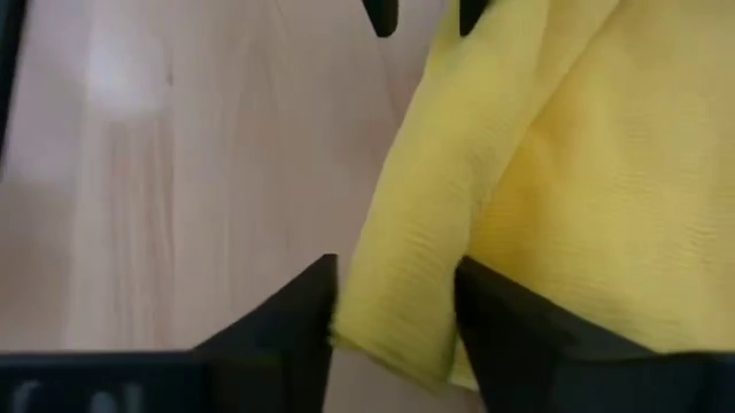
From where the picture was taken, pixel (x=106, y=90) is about 7 in away.
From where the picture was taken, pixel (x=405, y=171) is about 4 in away.
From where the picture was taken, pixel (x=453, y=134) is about 4 in away.
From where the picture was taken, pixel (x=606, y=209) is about 4 in away.
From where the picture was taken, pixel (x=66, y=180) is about 6 in away.
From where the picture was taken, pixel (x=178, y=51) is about 7 in away.
